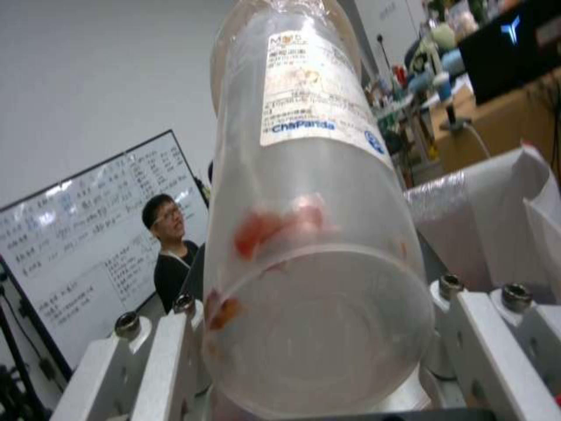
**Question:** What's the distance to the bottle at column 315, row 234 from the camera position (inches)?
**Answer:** The bottle at column 315, row 234 sits about 2.8 inches away.

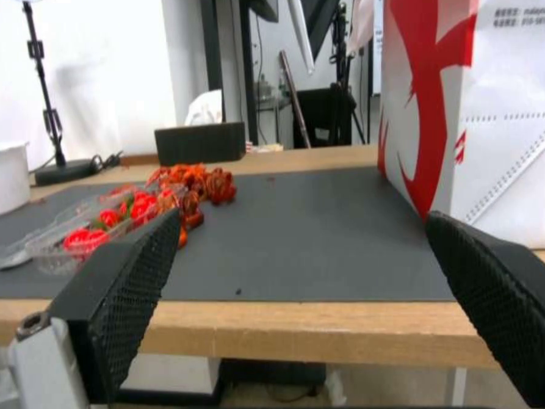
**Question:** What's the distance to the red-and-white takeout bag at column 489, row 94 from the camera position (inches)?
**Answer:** The red-and-white takeout bag at column 489, row 94 sits about 10.0 inches away.

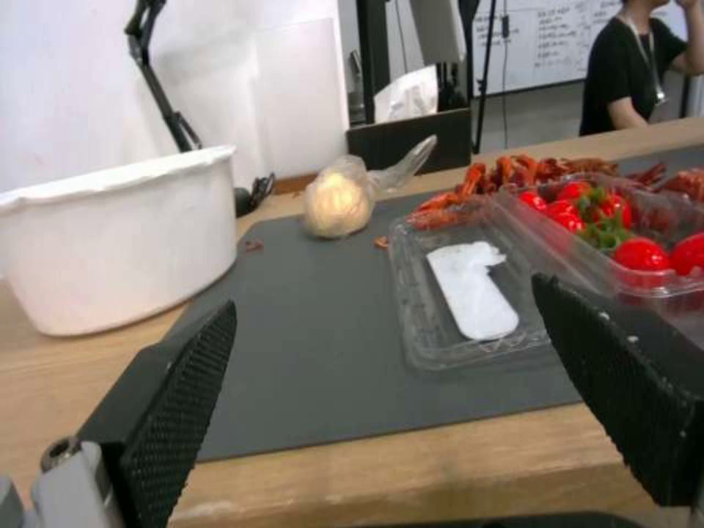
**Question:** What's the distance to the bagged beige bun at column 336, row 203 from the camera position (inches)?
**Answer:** The bagged beige bun at column 336, row 203 sits about 15.6 inches away.

